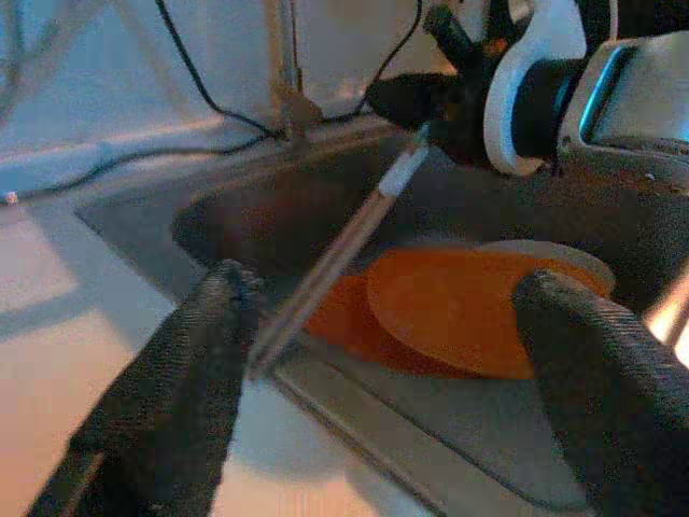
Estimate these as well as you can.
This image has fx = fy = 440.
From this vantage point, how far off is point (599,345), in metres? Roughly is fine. 0.07 m.
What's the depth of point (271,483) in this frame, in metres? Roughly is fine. I'd estimate 0.15 m.
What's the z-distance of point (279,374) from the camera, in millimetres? 196 mm.
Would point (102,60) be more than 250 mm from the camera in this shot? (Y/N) Y
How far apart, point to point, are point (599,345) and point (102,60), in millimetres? 451 mm or so.
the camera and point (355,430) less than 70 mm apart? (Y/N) N
